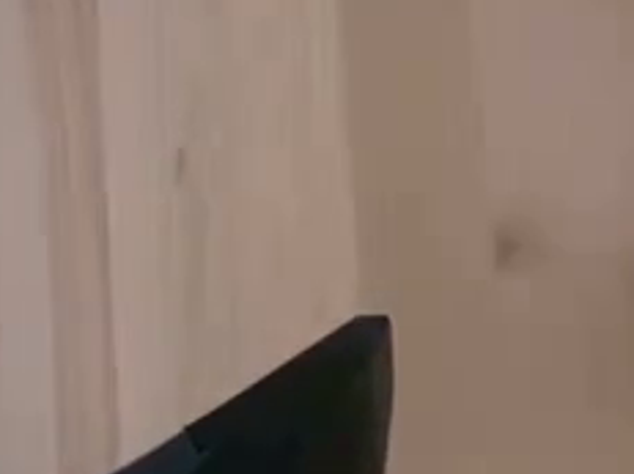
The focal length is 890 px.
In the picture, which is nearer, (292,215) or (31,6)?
(292,215)

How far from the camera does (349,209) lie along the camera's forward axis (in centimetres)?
31.4

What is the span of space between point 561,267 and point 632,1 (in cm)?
9.1

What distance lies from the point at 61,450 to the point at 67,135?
0.115m

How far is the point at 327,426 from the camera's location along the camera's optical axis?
8.1cm

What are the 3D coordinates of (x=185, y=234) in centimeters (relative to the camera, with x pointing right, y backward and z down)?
(-4.5, -33.8, -0.1)

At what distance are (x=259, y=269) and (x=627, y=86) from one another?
14.1cm

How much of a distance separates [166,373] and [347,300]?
72 millimetres

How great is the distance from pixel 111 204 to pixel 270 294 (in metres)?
0.071

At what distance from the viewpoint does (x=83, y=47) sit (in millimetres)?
360

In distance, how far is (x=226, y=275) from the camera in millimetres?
331

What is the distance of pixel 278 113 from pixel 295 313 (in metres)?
0.071

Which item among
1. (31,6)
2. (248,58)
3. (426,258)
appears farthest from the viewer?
(31,6)

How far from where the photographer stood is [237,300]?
329mm

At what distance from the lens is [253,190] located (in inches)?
12.95

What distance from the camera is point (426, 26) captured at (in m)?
0.306

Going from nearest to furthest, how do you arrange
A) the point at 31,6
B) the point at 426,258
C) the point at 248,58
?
1. the point at 426,258
2. the point at 248,58
3. the point at 31,6

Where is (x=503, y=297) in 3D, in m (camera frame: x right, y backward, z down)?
(0.061, -0.291, 0.020)

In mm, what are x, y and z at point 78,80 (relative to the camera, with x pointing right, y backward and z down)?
(-86, -360, -59)

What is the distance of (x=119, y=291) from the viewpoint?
0.348 metres

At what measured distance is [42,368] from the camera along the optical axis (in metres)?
0.358

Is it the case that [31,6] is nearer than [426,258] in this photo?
No
